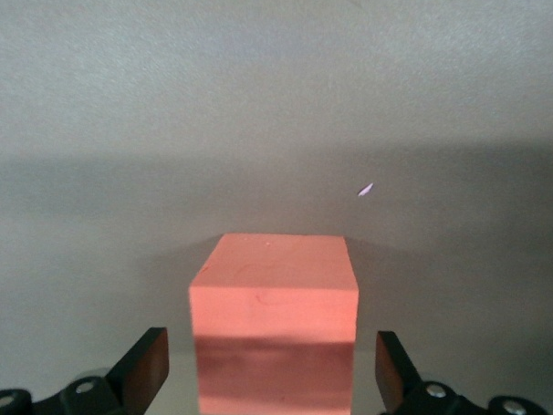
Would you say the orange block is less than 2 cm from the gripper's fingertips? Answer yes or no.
no

